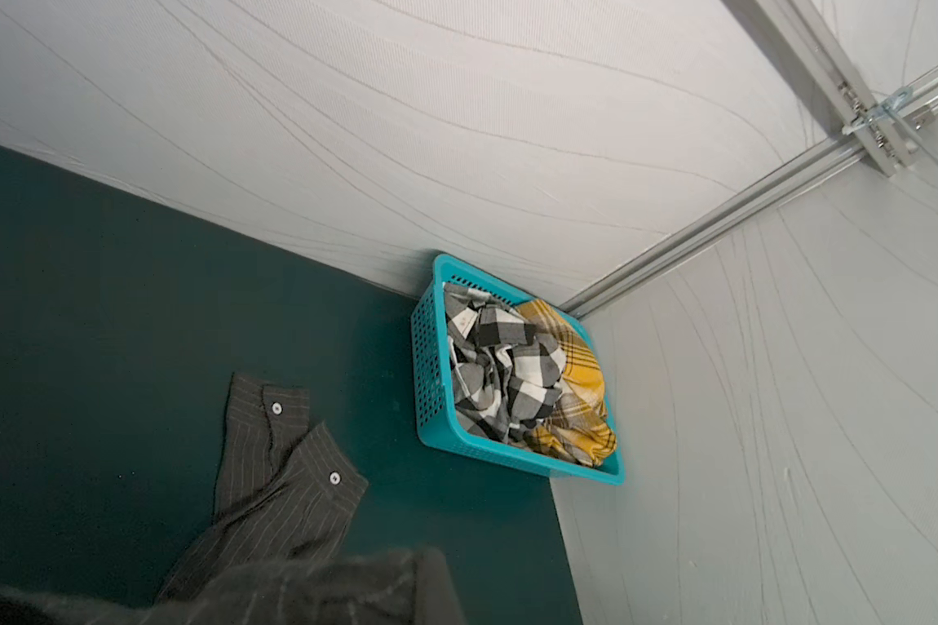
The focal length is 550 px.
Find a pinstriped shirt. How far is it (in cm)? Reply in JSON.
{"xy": [291, 489], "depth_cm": 57.7}
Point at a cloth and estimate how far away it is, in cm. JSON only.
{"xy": [573, 434], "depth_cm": 76.4}
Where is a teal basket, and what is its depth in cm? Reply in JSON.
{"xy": [443, 434], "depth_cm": 67.1}
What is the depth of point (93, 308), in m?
0.55
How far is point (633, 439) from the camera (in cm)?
81.1
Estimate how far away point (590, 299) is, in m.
0.92
